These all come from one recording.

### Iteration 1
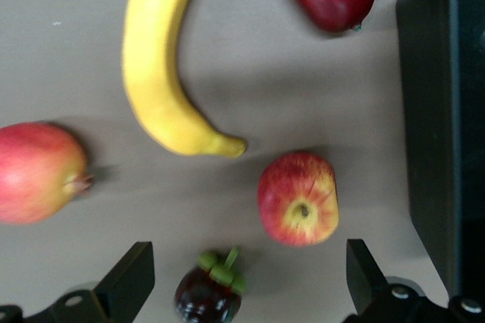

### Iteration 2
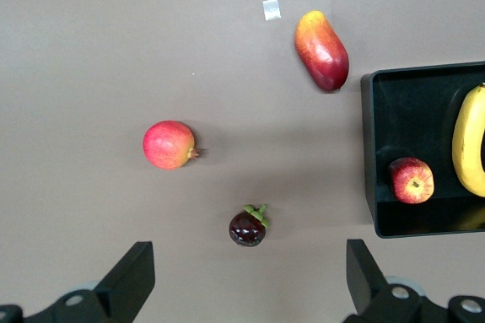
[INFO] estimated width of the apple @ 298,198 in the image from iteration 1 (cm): 5.9
